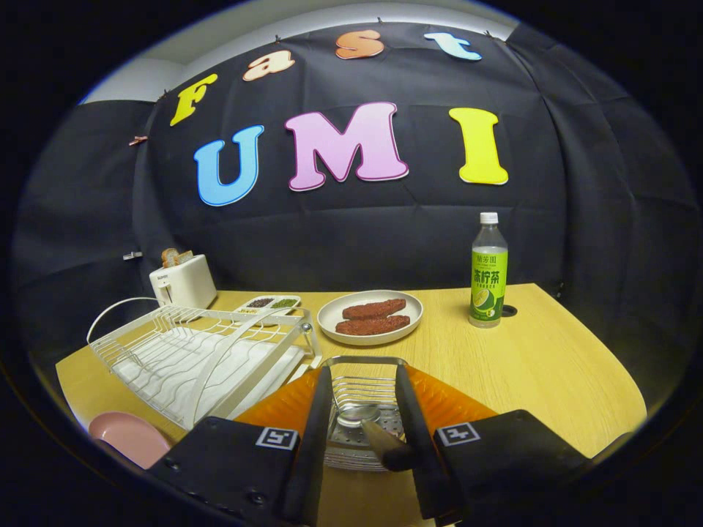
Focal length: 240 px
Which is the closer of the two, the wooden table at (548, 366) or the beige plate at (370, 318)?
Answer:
the wooden table
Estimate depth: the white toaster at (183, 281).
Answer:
about 19.6 inches
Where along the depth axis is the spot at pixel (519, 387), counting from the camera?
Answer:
about 7.6 inches
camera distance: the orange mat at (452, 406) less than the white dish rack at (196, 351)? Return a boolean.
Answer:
true
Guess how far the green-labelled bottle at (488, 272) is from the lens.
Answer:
about 12.7 inches
